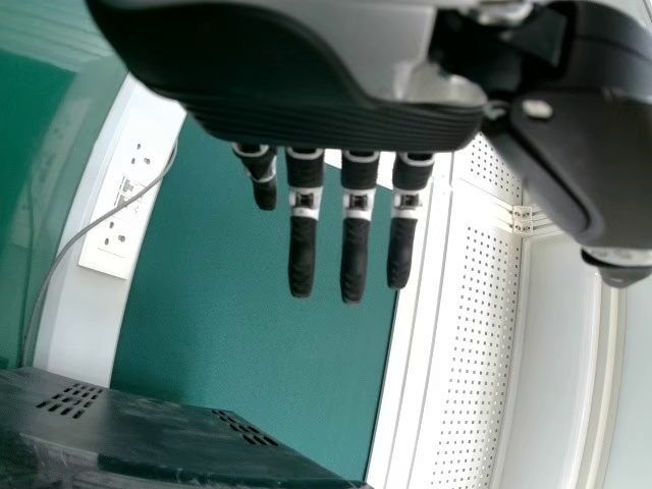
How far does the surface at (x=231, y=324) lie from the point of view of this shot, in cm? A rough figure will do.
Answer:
Around 57 cm.
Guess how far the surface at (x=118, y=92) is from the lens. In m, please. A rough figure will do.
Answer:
Around 0.49 m.
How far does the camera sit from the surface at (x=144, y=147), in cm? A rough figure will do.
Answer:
Around 51 cm.
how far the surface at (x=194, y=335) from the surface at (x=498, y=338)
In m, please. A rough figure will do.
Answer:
Around 0.65 m.
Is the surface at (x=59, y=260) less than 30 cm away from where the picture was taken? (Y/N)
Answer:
N.
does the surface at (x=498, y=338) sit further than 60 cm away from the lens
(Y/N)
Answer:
Y.
